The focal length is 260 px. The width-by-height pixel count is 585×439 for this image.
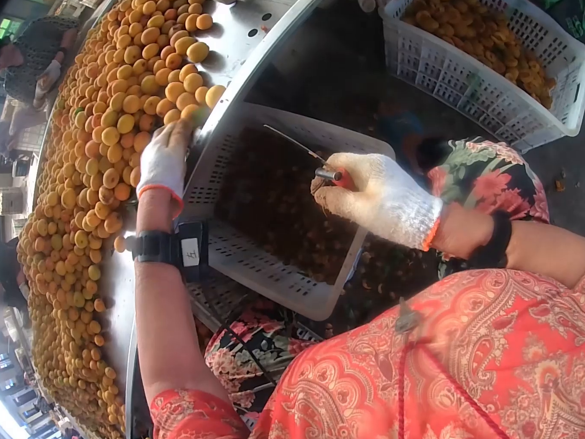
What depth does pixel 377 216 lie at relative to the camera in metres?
0.220

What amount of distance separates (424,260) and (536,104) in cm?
49.9

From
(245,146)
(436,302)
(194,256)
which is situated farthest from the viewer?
(245,146)

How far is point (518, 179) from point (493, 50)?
1.873 ft

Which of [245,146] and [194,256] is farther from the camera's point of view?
[245,146]

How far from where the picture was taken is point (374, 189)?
0.727ft

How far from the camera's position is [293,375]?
0.230m

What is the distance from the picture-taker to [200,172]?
776 millimetres

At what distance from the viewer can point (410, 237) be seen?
213 mm

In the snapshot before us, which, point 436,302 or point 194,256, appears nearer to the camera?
point 436,302

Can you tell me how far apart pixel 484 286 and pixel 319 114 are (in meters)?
0.733

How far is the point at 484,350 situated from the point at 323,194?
19.8cm

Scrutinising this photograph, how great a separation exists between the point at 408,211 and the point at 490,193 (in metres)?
0.113

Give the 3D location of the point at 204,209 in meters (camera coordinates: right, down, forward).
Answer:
(-0.299, -0.034, 0.854)

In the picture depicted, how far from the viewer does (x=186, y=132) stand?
1.085 ft

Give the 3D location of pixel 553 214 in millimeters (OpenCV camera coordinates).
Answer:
(776, -24, 501)

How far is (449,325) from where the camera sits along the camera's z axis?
0.159 m

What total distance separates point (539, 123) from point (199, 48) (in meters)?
0.730

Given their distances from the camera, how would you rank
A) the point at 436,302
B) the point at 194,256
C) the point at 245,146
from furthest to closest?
1. the point at 245,146
2. the point at 194,256
3. the point at 436,302

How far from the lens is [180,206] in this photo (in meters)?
0.325

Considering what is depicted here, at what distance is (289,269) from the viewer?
0.672 m

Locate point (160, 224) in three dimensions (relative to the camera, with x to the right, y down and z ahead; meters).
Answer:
(-0.157, 0.004, 0.282)
